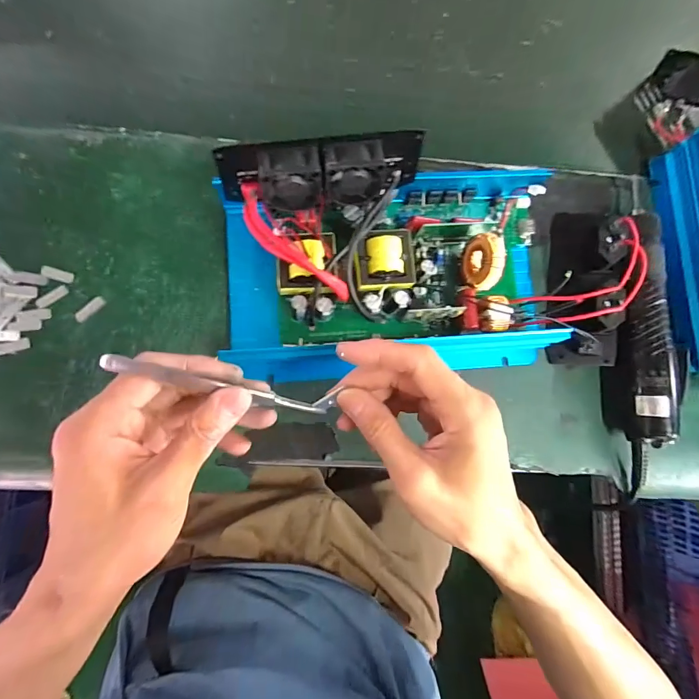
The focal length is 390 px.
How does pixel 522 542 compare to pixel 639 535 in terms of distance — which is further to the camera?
pixel 639 535

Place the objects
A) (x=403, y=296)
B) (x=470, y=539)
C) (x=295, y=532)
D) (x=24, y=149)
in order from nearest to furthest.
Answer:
(x=470, y=539), (x=403, y=296), (x=24, y=149), (x=295, y=532)

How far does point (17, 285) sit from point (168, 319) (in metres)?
0.124

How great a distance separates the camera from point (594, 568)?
95.4 cm

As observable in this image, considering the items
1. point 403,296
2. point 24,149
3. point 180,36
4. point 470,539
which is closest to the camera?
point 470,539

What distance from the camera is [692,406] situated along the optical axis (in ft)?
1.165

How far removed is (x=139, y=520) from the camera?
17.9cm

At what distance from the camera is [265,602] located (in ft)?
1.220

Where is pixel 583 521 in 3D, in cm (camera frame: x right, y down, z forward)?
(59.2, 43.6, 97.8)

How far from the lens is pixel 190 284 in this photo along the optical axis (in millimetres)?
333

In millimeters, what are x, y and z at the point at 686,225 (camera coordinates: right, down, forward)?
(314, -115, 359)

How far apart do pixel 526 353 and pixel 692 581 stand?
3.054 feet

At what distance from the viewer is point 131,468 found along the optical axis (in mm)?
188

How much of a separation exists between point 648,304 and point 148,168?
0.449 metres

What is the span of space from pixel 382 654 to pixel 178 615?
0.196m

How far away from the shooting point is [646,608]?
0.948m

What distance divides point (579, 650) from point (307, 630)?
223mm

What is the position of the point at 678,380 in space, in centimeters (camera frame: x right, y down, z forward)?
(27.0, 2.6, 31.7)

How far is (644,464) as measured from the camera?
328 millimetres

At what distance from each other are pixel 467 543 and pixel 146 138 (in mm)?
405

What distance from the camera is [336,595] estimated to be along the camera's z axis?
40.6cm

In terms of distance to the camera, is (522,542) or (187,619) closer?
(522,542)

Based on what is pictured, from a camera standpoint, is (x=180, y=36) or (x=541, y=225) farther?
(x=180, y=36)
